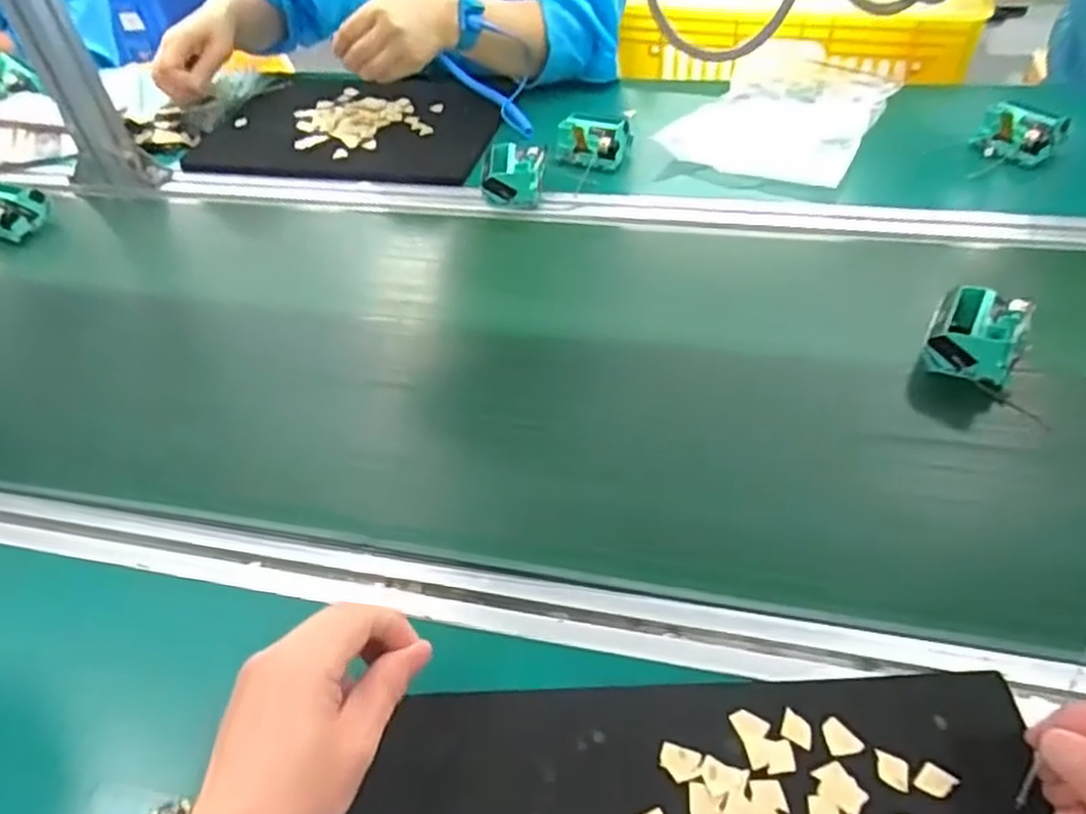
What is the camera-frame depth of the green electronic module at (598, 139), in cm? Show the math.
Edge pixels: (555, 142), (631, 142)
True span parallel to the image plane ≈ 8.1 cm
Apparent span = 631 − 555 = 76 px
Focal length ≈ 760 px
Distance = focal length × true span ÷ apparent span = 760 × 8.1 ÷ 76 = 81.0 cm
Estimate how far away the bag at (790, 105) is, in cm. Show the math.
Edge pixels: (662, 127), (872, 126)
True span parallel to the image plane ≈ 24.5 cm
Apparent span = √((872 − 662)² + (127 − 126)²) = 210 px
Distance = focal length × true span ÷ apparent span = 760 × 24.5 ÷ 210 = 88.7 cm
